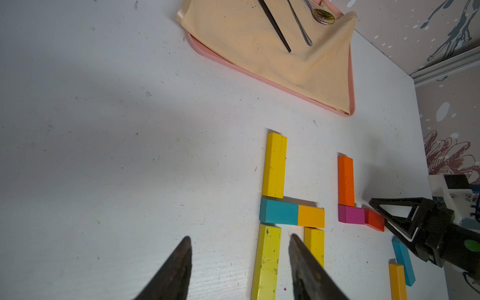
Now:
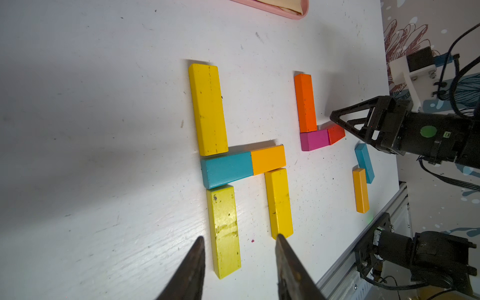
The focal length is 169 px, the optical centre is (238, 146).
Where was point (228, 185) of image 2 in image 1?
[277, 226]
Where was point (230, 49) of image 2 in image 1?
[295, 127]
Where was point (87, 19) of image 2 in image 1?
[225, 98]
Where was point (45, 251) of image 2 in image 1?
[164, 223]
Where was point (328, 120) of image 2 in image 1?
[366, 203]
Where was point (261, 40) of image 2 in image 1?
[316, 126]
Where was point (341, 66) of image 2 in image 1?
[380, 158]
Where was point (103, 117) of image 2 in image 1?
[216, 151]
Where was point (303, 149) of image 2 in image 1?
[340, 220]
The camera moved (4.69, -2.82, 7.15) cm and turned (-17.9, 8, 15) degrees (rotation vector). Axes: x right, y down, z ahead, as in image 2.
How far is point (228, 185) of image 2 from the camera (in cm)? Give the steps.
Match in image 1: (277, 226)
Lens distortion: small, but non-square pixels can throw off triangulation
Estimated depth ~ 19.7 cm
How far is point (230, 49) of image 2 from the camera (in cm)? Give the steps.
Match in image 1: (295, 127)
Lens distortion: small, but non-square pixels can throw off triangulation
Estimated depth ~ 21.3 cm
